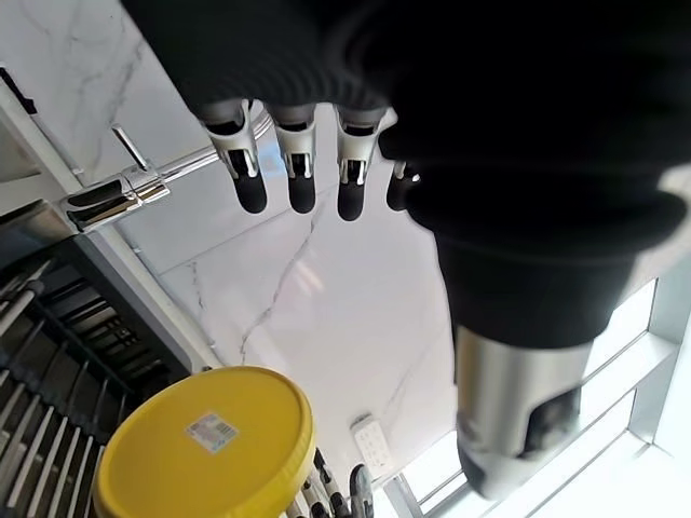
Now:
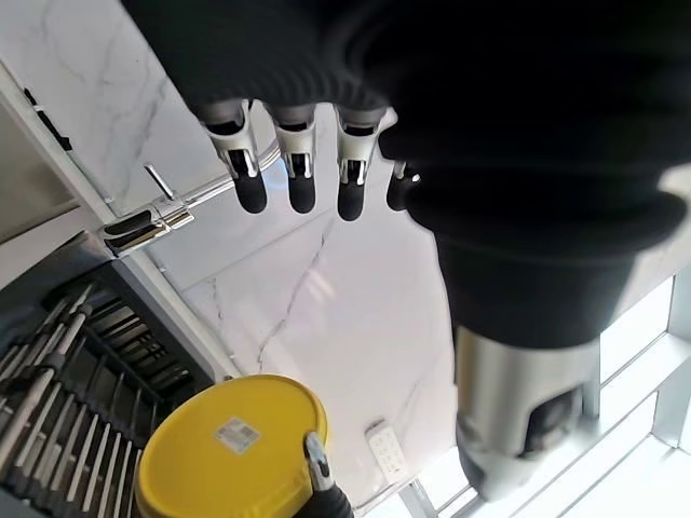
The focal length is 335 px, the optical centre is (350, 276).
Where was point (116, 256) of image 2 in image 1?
[80, 231]
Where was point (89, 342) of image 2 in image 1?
[47, 326]
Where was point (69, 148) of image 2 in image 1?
[33, 111]
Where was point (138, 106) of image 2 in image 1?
[112, 67]
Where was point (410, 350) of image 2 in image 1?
[400, 343]
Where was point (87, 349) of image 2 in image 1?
[46, 333]
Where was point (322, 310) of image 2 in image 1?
[309, 299]
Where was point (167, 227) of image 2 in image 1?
[140, 200]
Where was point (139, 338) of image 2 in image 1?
[107, 323]
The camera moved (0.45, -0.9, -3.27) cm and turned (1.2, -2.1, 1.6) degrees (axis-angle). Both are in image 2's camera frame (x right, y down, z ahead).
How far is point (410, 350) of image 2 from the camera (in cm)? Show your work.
In image 1: (400, 343)
Lens distortion: small
With the camera's turn undone = (400, 343) rotated by (-1.2, 2.1, -1.6) degrees = (415, 349)
Shift in x = 415 - 410 = 5 px, too small to triangulate
Estimated depth ~ 87.2 cm
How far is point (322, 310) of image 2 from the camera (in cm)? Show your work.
In image 1: (309, 299)
Lens distortion: small
With the camera's turn undone = (309, 299) rotated by (-1.2, 2.1, -1.6) degrees = (322, 307)
Shift in y = 307 - 310 = -3 px, too small to triangulate
Estimated depth ~ 72.6 cm
